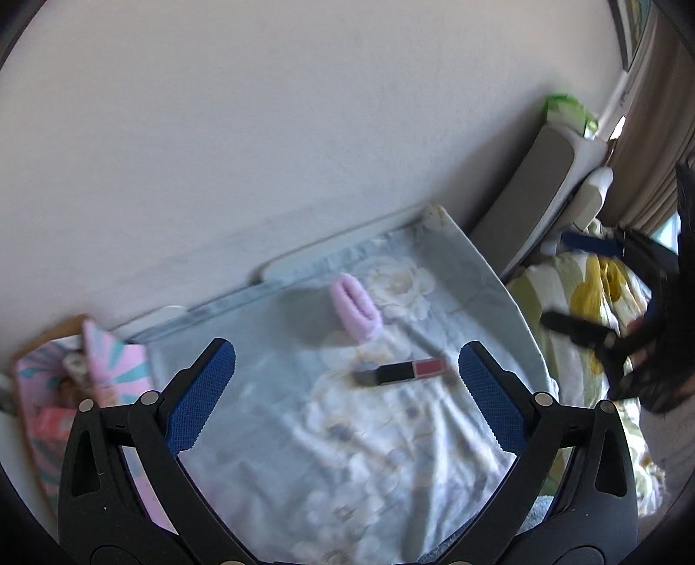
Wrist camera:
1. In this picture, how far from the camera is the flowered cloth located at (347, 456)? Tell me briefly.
The z-distance from the camera to the flowered cloth located at (347, 456) is 9.4 in.
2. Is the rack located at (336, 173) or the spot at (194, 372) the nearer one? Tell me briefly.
I can't spot any rack.
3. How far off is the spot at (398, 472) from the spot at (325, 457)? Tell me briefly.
The Euclidean distance from the spot at (325, 457) to the spot at (398, 472) measures 3.2 in.
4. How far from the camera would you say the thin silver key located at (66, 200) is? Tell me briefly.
There isn't a thin silver key in this view.
